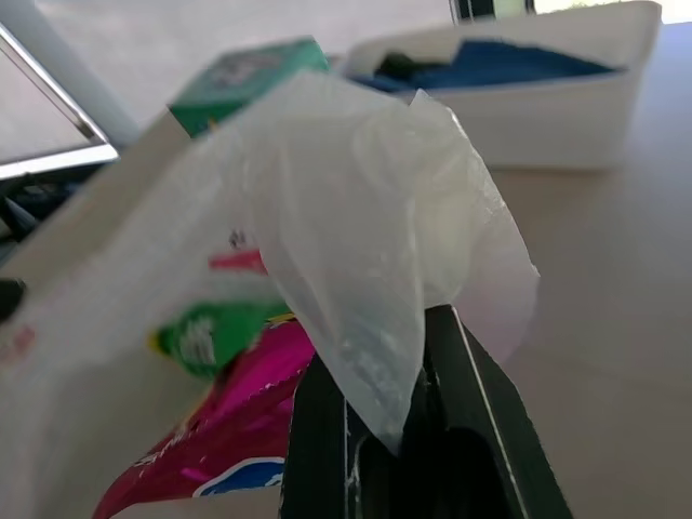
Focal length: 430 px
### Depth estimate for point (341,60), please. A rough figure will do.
43 centimeters.

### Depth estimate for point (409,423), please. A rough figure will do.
6 centimeters.

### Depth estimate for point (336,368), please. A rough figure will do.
6 centimeters.

